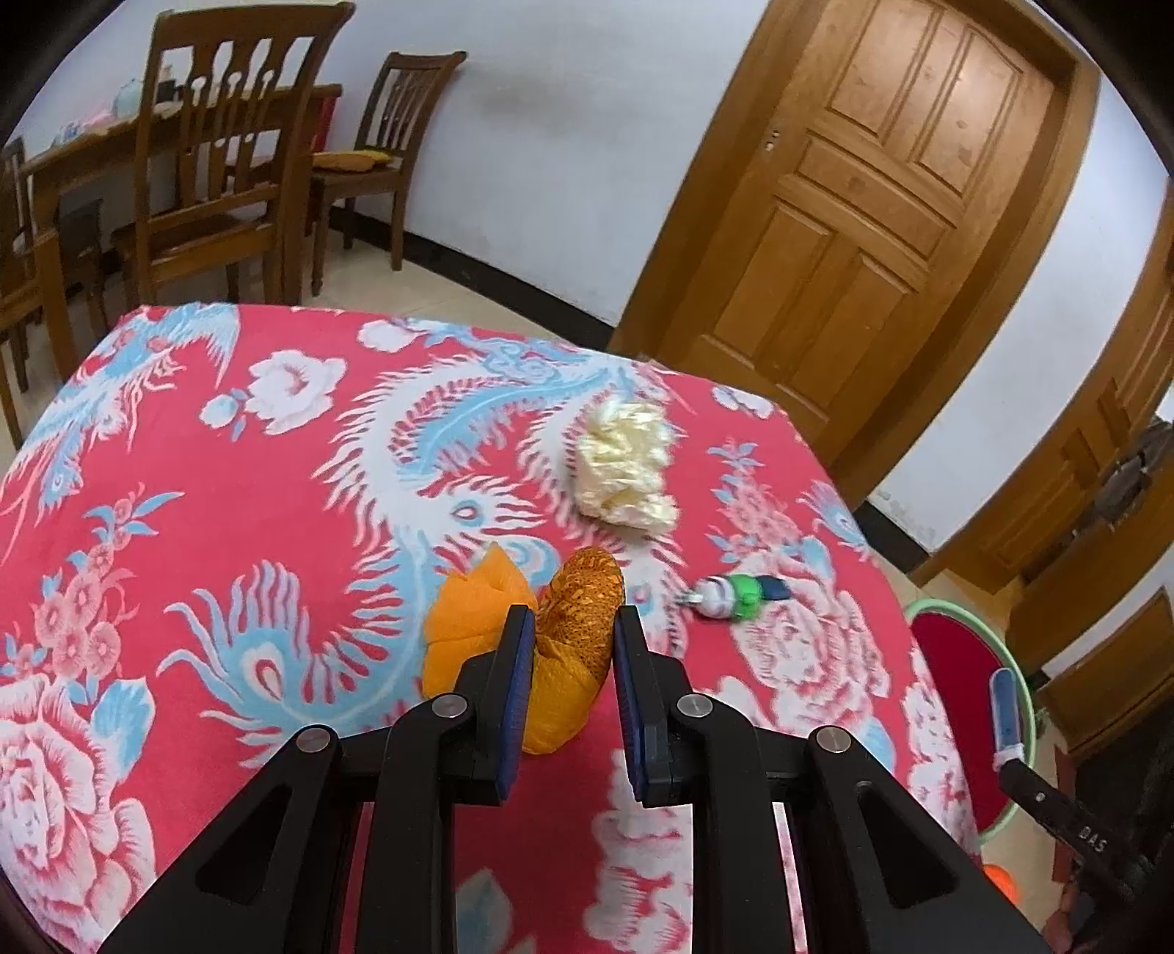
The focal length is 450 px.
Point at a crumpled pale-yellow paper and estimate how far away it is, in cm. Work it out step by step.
Location: (624, 466)
Edges: (574, 467), (666, 467)
Size in the image = 666 - 574 = 92 px
True size ≈ 4.0 cm
Depth = focal length · true size / size in the image = 450 · 4.0 / 92 = 19.6 cm
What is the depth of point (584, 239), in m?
1.273
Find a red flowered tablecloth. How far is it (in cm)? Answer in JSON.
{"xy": [219, 514], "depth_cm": 14.5}
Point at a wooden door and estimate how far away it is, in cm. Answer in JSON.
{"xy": [866, 205], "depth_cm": 94.2}
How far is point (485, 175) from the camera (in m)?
1.259
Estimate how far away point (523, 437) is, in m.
0.236
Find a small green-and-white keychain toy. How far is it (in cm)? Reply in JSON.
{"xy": [729, 593], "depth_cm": 18.6}
